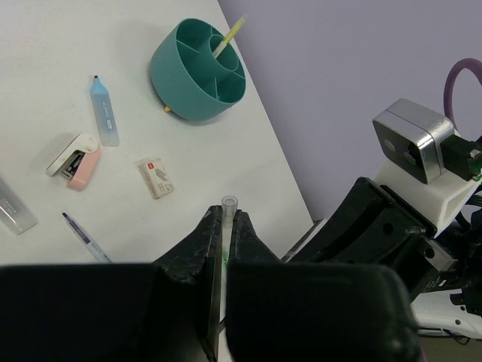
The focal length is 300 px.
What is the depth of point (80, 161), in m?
0.351
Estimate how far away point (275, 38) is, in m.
0.706
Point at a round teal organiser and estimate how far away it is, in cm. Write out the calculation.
Location: (201, 94)
Opposite edges: (166, 38), (226, 109)
Span in the image = sqrt((226 - 166)**2 + (109 - 38)**2) = 93 px
Physical span ~ 13.5 cm
Depth = focal length * physical span / span in the image = 300 * 13.5 / 93 = 43.5 cm
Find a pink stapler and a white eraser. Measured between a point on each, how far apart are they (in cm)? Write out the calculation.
Pink stapler: at (76, 162), depth ~ 34.9 cm
White eraser: at (153, 170), depth ~ 42.8 cm
Difference in the image plane ~ 6.9 cm
Depth difference = 42.8 - 34.9 = 7.9 cm
Total distance = sqrt(difference in the image plane**2 + depth difference**2) = sqrt(6.9**2 + 7.9**2) = 10.5 cm
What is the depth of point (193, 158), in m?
0.511
